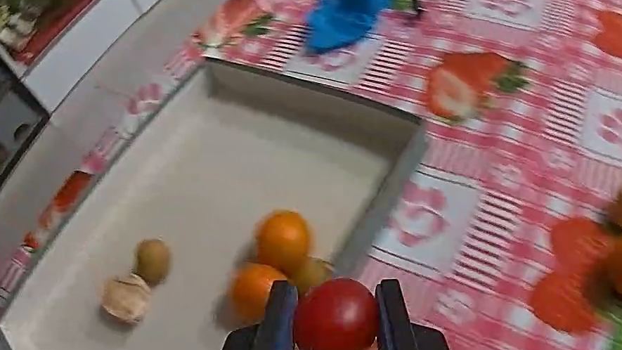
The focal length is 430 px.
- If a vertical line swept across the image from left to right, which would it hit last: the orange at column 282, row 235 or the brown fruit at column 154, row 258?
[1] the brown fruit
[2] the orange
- 2
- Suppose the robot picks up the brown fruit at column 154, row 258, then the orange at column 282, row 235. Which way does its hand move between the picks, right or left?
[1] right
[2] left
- 1
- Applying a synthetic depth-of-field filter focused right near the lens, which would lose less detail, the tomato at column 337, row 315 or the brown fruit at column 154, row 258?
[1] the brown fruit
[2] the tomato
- 2
